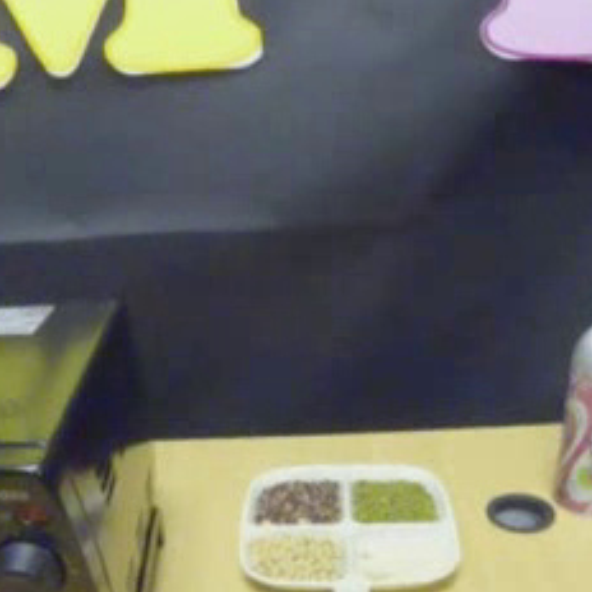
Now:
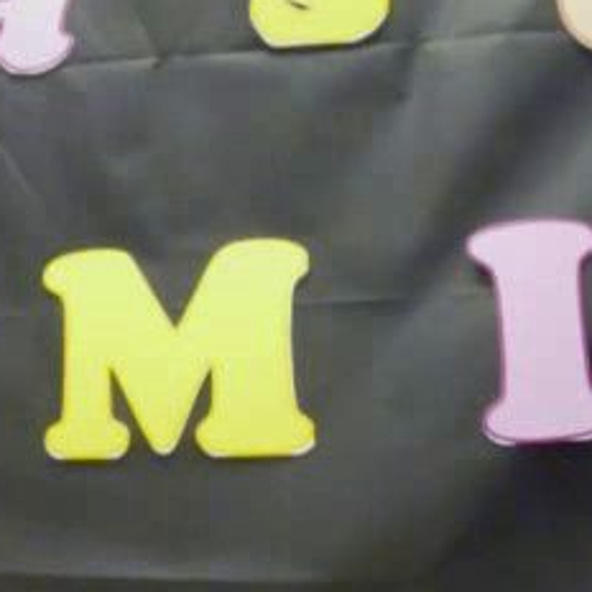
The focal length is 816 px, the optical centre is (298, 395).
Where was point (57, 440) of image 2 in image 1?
out of view
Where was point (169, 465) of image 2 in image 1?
[69, 92]
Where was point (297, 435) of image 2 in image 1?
[239, 44]
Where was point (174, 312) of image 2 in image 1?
out of view
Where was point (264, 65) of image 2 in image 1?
out of view
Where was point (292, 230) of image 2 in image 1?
out of view
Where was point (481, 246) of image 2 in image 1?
out of view
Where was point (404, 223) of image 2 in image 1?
out of view
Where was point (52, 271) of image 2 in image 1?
out of view
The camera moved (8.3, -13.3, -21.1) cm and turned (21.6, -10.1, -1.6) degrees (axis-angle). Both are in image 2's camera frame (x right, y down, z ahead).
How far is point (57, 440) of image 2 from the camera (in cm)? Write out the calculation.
In image 1: out of view, so can't triangulate
Depth by eye ≈ 101.1 cm
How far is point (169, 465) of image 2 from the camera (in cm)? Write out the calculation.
In image 1: (69, 92)
Lens distortion: too large to triangulate
Depth by eye ≈ 99.4 cm
